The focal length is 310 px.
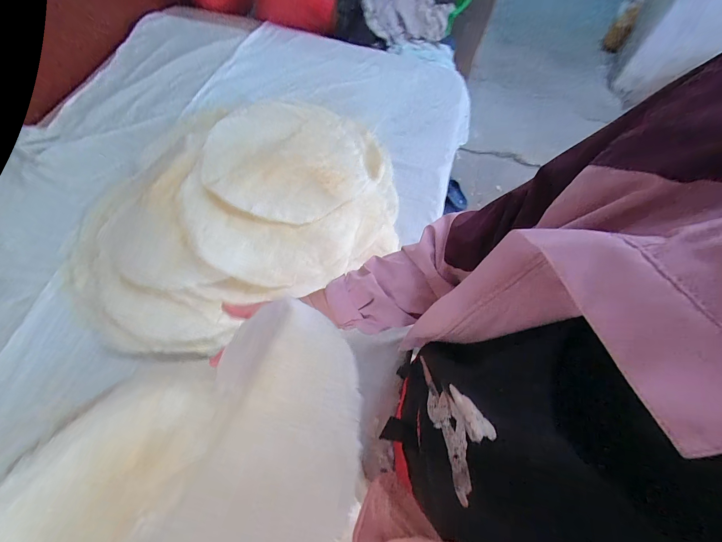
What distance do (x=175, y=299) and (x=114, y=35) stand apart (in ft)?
4.078

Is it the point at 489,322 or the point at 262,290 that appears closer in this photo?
the point at 489,322

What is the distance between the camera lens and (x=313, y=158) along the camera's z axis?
0.703m

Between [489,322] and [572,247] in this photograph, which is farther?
[489,322]

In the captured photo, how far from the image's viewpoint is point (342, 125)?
828 mm

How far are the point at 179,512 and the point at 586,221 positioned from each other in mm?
594

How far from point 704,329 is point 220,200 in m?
0.627

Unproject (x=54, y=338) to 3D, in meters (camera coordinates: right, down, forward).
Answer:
(-0.575, 0.126, 0.582)

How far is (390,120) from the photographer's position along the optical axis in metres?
0.891

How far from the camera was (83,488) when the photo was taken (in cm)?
42.8

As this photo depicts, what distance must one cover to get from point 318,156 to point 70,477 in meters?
0.688

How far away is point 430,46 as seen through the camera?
1.459 m

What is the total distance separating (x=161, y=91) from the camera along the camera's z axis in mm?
845

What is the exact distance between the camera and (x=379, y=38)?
129.3cm

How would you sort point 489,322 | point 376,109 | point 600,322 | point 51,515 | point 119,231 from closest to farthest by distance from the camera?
point 600,322
point 489,322
point 51,515
point 119,231
point 376,109

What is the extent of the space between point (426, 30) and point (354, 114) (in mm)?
956

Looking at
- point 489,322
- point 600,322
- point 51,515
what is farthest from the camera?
point 51,515

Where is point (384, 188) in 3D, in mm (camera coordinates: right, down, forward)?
(59, -204, 771)

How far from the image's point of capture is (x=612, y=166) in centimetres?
18.2

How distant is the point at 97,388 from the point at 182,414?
205 millimetres

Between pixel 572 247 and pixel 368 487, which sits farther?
pixel 368 487

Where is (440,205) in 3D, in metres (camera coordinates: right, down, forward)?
(0.206, -0.169, 0.803)

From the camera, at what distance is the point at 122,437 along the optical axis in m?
0.459
